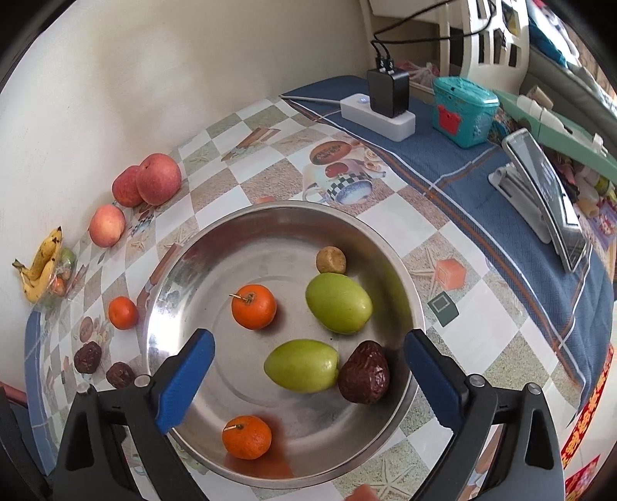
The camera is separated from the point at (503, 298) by 15.3 cm.
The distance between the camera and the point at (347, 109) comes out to 29.7 cm.
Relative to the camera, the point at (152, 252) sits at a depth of 25.6 cm.
